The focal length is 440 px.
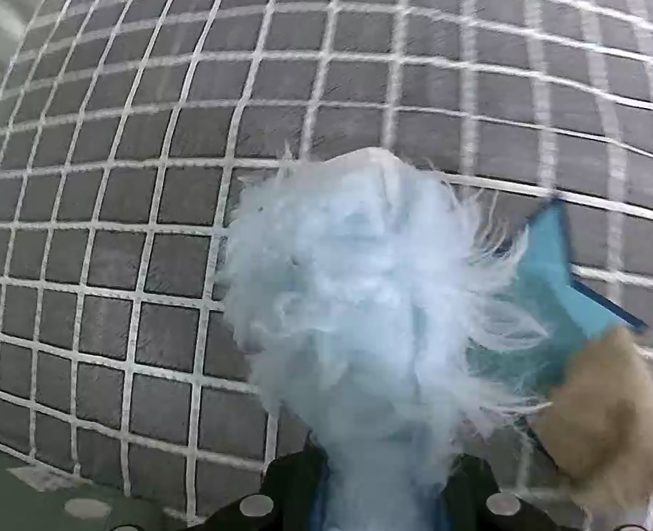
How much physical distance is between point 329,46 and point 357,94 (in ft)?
0.137

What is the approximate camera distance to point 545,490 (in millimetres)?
184

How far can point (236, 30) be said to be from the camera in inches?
10.38

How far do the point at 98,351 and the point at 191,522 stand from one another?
113mm

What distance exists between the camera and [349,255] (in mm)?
96

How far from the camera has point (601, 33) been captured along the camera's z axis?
0.742 feet

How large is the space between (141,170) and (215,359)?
126mm

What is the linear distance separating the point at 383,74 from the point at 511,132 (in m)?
0.081

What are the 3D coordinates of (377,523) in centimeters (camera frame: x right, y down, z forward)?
(1.0, 5.3, 7.9)

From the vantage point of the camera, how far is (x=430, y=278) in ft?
0.312

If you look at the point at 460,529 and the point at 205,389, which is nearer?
the point at 460,529

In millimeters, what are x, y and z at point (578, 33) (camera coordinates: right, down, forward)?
(161, -161, 229)

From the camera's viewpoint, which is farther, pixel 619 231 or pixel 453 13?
pixel 453 13

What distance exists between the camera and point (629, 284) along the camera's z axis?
198mm

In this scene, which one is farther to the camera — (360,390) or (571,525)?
(571,525)

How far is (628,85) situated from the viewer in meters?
0.217

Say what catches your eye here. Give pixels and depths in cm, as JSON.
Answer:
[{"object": "grey checked cloth", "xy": [172, 145], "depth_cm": 25.3}, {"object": "fluffy light blue sock", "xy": [358, 310], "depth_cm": 9.3}]

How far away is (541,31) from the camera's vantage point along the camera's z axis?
0.233 metres
